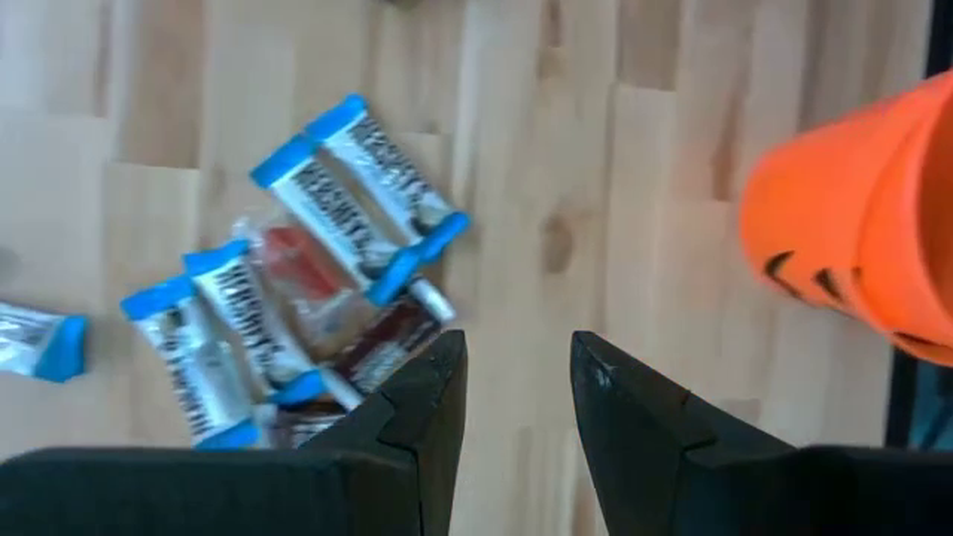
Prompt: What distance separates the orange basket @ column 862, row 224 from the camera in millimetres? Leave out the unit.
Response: 207

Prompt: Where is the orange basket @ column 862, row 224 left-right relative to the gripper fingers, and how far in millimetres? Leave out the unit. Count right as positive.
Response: 156

